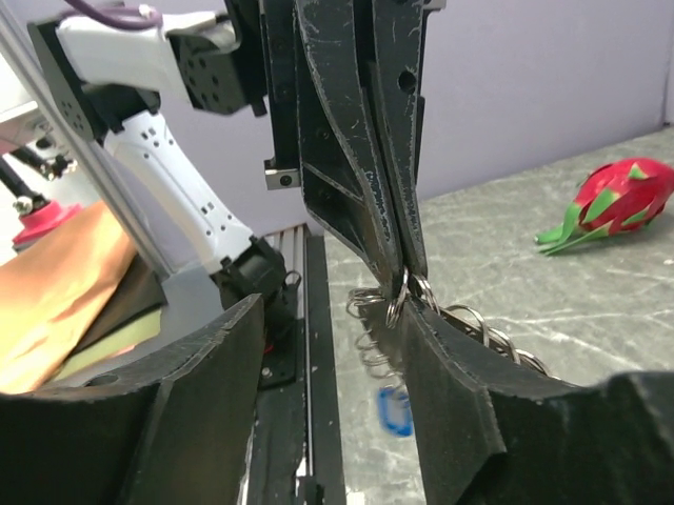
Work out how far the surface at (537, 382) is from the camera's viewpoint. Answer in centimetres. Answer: 7.1 cm, roughly.
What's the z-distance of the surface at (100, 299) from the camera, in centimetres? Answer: Close to 78.8 cm.
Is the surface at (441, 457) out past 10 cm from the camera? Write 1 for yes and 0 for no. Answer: 0
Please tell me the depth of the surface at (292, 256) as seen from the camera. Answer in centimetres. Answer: It's 77.2 cm away.
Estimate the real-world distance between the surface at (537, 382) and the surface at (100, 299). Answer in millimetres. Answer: I get 878 mm.
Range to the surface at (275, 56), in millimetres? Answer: The depth is 170 mm.
